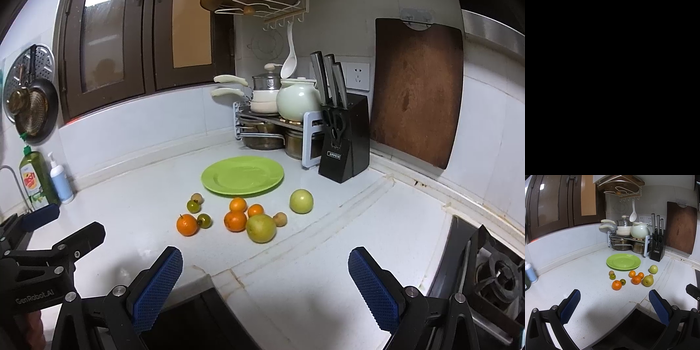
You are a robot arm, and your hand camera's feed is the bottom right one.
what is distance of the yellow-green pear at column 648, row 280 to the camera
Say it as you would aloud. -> thirty-two centimetres
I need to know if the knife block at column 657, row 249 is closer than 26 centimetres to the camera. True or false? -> false
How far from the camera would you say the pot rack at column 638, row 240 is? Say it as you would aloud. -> fifty-eight centimetres
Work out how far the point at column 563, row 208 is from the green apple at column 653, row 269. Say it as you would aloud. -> seventy-eight centimetres
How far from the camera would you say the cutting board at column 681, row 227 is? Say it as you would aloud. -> forty-three centimetres
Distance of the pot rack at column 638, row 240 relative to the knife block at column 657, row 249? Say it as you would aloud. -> sixteen centimetres
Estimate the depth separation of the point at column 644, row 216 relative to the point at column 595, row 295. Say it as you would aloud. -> thirty-four centimetres
